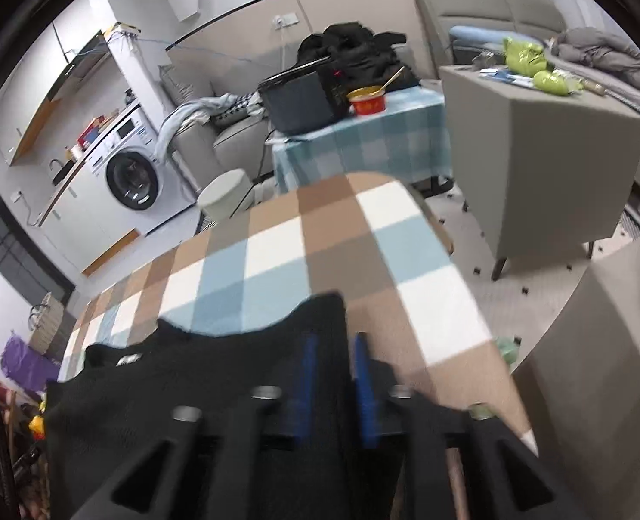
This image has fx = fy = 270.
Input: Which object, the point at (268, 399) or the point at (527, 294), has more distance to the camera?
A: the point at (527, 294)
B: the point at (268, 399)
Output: A
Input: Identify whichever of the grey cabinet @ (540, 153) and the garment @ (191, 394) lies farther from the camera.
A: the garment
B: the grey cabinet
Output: B
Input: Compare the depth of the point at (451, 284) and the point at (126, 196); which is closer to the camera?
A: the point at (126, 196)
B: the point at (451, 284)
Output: B
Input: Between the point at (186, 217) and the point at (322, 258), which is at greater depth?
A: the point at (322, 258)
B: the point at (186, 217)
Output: B
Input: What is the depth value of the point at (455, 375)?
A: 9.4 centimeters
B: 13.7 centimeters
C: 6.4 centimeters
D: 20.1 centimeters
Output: B
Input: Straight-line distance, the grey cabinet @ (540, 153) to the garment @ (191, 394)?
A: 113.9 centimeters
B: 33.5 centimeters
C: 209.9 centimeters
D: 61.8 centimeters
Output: D
